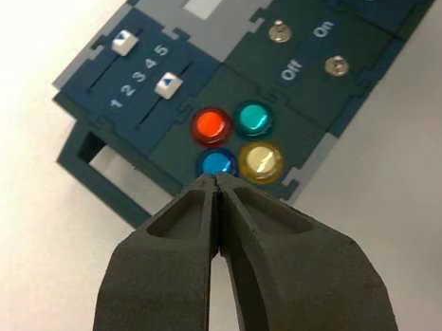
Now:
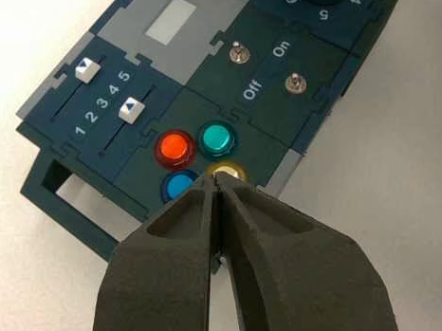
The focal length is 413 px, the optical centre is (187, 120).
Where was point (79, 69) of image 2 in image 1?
[116, 41]
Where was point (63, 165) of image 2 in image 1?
[98, 137]
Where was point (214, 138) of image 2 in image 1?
[251, 118]
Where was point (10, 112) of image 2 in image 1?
[47, 81]
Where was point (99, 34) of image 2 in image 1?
[136, 6]
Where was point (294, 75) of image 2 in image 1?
[336, 57]
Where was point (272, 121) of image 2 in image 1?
[311, 103]
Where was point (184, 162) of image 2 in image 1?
[220, 140]
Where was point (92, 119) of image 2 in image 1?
[128, 93]
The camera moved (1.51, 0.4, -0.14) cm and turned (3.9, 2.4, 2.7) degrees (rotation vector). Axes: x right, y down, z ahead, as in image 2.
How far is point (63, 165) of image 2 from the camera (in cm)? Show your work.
Match in image 1: (98, 137)
Lens distortion: small
Without the rotation = (98, 137) rotated by (-3.9, -2.4, -2.7) degrees = (81, 170)
Parallax in x = 81 − 63 = 18 px
Pixels from centre = 81 − 187 = -106 px
Depth = (focal length × move right − pixels from centre × move ahead) / parallax = (413 × 1.51 − (-106) × (-0.14)) / 18 = (623.63 − 14.84) / 18 = 608.79 / 18 = 33.8 cm
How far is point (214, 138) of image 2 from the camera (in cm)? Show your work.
Match in image 1: (251, 118)
Lens distortion: small
Without the rotation = (251, 118) rotated by (-3.9, -2.4, -2.7) degrees = (234, 143)
Parallax in x = 234 − 214 = 20 px
Pixels from centre = 234 − 187 = 47 px
Depth = (focal length × move right − pixels from centre × move ahead) / parallax = (413 × 1.51 − 47 × (-0.14)) / 20 = (623.63 − (-6.58)) / 20 = 630.21 / 20 = 31.5 cm
